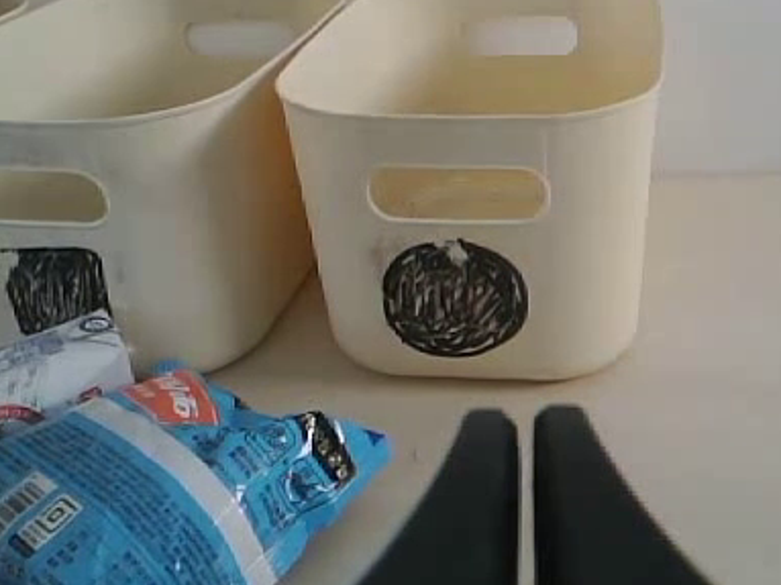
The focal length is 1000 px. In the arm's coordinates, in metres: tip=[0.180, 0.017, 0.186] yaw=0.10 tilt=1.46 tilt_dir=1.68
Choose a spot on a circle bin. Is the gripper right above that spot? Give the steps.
Circle bin: at (437, 276)
Where the gripper would land: below the image
Error right in the image ≈ -0.044 m
Error up in the image ≈ 0.300 m
Image right, in the arm's axes = (cos(yaw), sin(yaw)) = (cos(0.10), sin(0.10)) = (0.995, 0.100)
Image up, in the arm's axes = (-sin(yaw), cos(yaw)) = (-0.100, 0.995)
Move = error right × image right + error up × image up = -0.044 × (0.995, 0.100) + 0.300 × (-0.100, 0.995) = (-0.074, 0.294) m
Goal = tip + move = (0.180, 0.017) + (-0.074, 0.294) = (0.106, 0.311) m
Distance to move = √((-0.074)² + 0.294²) = 0.303 m
Lined up (within 0.02 m)? 0.303 ≥ 0.02, so no
